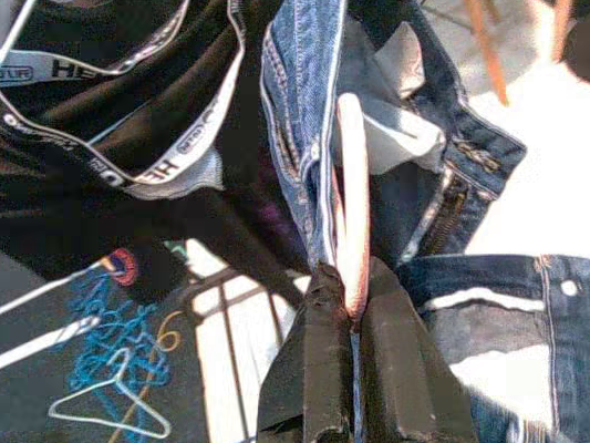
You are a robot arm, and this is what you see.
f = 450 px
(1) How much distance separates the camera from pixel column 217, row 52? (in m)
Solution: I'd say 0.455 meters.
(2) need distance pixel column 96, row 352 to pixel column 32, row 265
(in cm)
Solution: About 75.5 centimeters apart.
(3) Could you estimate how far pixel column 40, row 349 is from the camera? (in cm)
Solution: It's roughly 117.6 centimeters from the lens.
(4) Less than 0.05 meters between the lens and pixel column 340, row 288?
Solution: no
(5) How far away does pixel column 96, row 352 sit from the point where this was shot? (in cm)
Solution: 110.3 centimeters or so.
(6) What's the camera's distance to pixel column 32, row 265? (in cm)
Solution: 44.2 centimeters.
